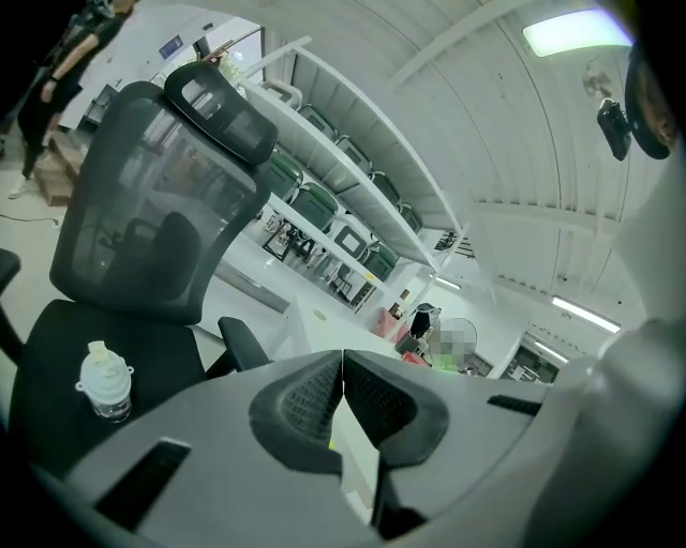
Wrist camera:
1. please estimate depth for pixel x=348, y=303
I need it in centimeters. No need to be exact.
Looks like 414 centimeters.
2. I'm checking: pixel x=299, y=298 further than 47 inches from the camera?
no
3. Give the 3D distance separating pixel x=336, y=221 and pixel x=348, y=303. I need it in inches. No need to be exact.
129 inches
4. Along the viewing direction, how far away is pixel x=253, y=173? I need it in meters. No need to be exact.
The depth is 0.44 meters.
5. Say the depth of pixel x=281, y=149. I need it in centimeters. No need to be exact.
I'd say 121 centimeters.
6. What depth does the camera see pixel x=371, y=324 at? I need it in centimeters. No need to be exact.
Roughly 183 centimeters from the viewpoint.
